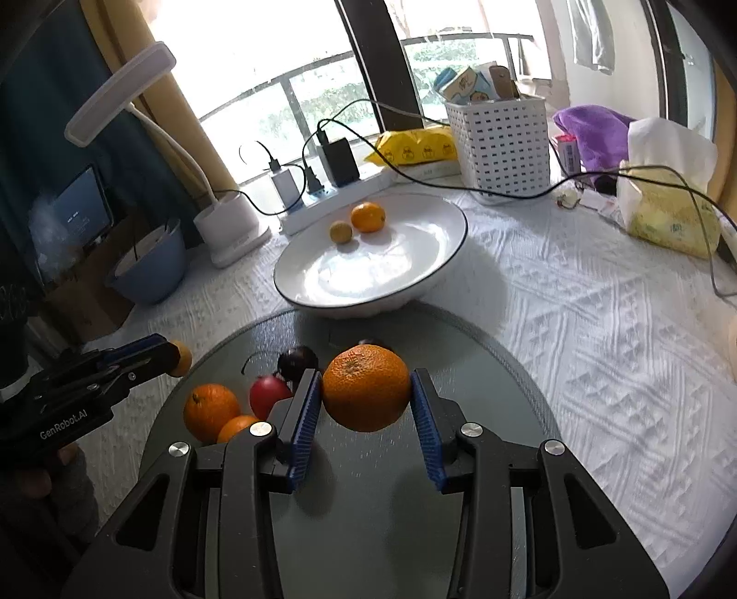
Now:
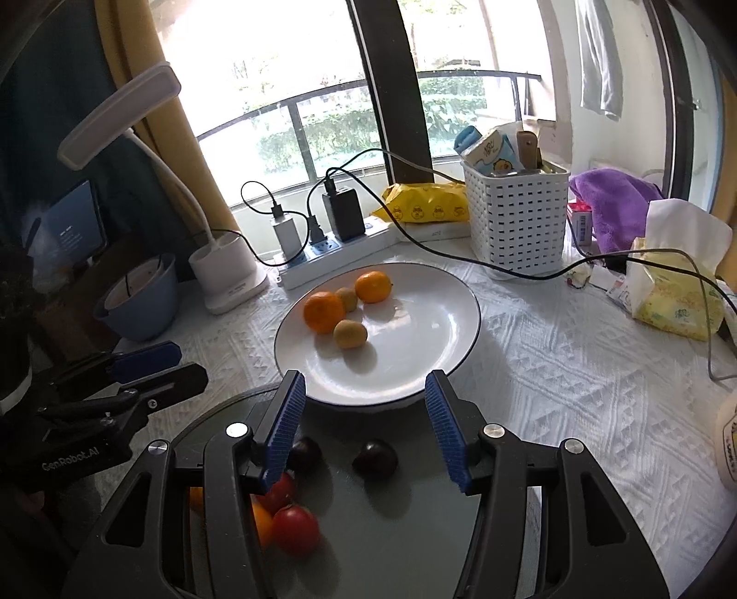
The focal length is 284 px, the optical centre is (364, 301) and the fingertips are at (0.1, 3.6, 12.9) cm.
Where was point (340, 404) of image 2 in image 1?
[337, 308]
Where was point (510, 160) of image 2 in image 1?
[485, 92]
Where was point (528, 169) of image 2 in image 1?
[504, 98]
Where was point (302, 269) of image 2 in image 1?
[301, 214]
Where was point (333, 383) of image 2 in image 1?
[331, 299]
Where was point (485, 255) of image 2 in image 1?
[473, 181]
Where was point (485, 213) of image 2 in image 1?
[467, 141]
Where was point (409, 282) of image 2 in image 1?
[402, 210]
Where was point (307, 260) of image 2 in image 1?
[305, 206]
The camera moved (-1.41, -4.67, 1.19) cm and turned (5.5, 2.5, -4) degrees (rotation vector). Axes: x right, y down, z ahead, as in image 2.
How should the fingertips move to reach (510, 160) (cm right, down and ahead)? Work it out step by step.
Match in image 1: (485, 92)
Lens distortion: too large to triangulate
Depth ~ 23.0 cm
Right of the camera ~ 14.5 cm
Down from the camera ~ -14.0 cm
Offset = (right, down, depth) - fingertips = (14.5, -14.0, 23.0) - (0.1, 3.6, 12.9) = (14.4, -17.6, 10.1) cm
Between the fingers? no
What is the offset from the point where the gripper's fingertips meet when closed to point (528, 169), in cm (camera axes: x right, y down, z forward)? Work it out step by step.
Match in image 1: (504, 98)
Lens distortion: too large to triangulate
Depth ~ 22.6 cm
Right of the camera ~ 16.4 cm
Down from the camera ~ -13.1 cm
Offset = (right, down, depth) - fingertips = (16.4, -13.1, 22.6) - (0.1, 3.6, 12.9) = (16.3, -16.7, 9.7) cm
Between the fingers? no
